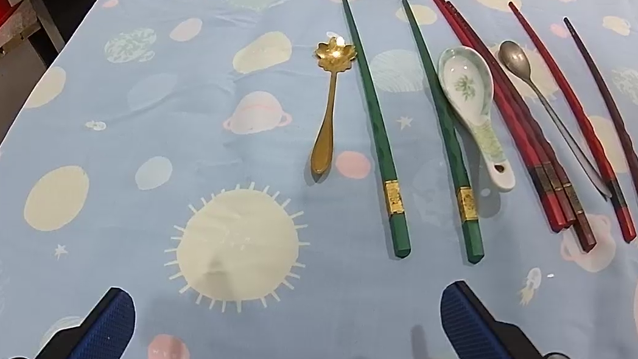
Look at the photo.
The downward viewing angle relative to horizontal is 56 deg.
